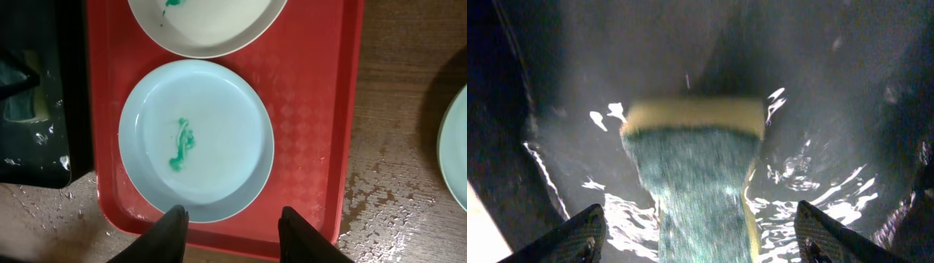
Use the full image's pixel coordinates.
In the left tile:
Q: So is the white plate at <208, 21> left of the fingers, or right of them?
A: Left
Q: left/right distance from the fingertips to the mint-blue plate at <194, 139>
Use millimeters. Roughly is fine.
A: 45 mm to the left
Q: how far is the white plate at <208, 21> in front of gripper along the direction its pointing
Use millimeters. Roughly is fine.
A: Around 221 mm
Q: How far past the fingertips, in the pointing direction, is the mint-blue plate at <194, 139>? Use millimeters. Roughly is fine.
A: Around 184 mm
